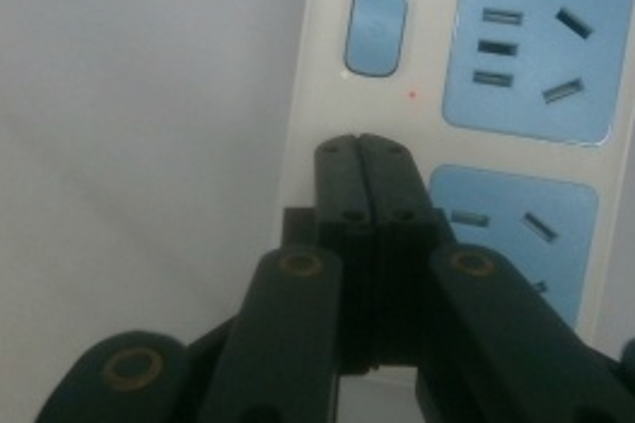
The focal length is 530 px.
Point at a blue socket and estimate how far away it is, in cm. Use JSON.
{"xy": [539, 54], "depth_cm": 10.7}
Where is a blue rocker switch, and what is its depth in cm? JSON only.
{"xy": [375, 32], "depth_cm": 11.1}
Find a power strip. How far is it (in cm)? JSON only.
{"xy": [474, 35], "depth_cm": 10.8}
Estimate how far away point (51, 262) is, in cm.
15.0
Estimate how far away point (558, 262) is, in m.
0.109
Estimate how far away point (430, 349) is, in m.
0.073
